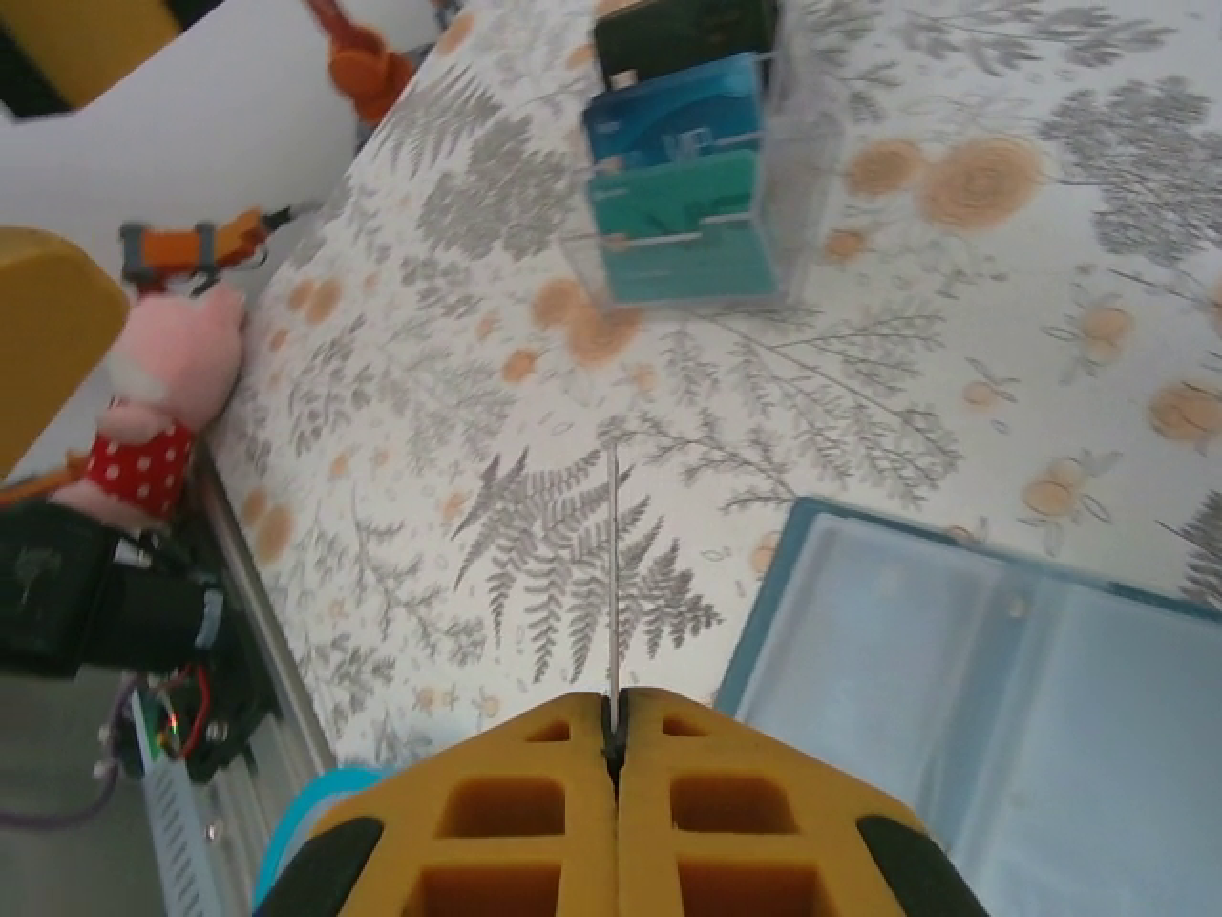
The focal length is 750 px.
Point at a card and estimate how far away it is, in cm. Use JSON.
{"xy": [701, 109], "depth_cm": 31.1}
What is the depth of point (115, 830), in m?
0.465
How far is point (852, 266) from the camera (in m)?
0.304
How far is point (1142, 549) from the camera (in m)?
0.214
